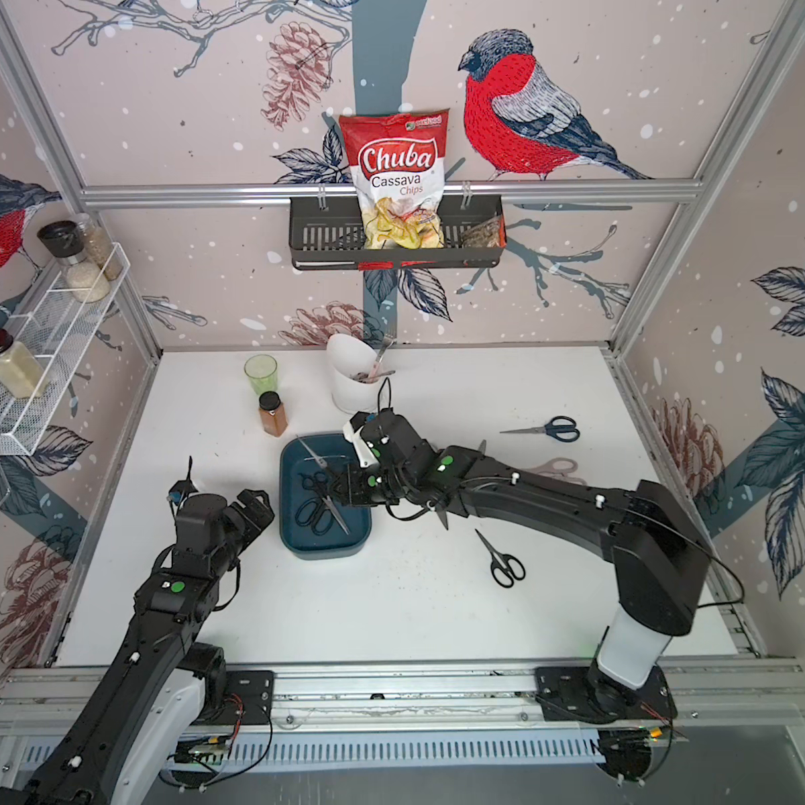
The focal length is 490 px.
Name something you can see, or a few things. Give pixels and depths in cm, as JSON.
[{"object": "blue handled scissors", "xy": [564, 428], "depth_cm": 107.0}, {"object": "glass jar behind on shelf", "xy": [98, 245], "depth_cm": 86.2}, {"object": "red Chuba chips bag", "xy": [400, 184], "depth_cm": 83.9}, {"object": "fork in holder", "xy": [375, 375], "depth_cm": 105.6}, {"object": "pale spice jar lying", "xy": [16, 367], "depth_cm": 67.6}, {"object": "black scissors", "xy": [506, 568], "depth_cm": 87.0}]
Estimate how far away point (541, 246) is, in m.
1.090
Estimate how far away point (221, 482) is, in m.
1.010
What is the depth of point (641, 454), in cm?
103.4
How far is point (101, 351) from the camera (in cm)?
108.1
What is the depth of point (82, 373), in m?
0.994
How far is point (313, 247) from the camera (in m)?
0.944
